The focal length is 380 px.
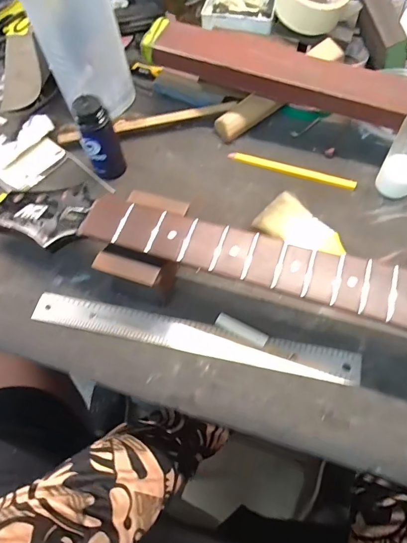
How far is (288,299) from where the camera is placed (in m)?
0.39

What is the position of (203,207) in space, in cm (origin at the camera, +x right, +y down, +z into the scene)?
(0.0, -7.6, 45.4)

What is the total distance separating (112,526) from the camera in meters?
0.34

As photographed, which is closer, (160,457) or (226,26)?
(160,457)

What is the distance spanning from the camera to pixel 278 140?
0.49 meters

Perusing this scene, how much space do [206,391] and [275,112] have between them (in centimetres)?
36.8

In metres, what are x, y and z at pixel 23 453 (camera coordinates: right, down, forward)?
(-0.238, 0.241, 0.507)

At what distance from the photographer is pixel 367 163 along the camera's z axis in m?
0.46

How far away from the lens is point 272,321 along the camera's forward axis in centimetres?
37.7

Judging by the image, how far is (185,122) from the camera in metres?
0.51

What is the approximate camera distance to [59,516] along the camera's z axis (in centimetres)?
30.7

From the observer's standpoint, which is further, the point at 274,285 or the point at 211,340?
the point at 211,340

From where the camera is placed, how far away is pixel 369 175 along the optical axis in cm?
45.1

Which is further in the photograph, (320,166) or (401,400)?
(320,166)

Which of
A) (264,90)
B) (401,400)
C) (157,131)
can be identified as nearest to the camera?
(401,400)

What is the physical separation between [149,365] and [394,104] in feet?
1.29

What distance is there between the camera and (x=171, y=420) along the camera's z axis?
42.9 cm

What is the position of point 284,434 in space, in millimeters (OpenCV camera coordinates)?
(72, 143, 336)

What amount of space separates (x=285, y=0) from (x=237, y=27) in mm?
70

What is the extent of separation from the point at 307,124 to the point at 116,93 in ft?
0.84

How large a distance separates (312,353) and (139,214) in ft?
0.69

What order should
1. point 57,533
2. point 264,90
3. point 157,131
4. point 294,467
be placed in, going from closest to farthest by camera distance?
point 57,533 < point 264,90 < point 157,131 < point 294,467

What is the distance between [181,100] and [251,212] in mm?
212
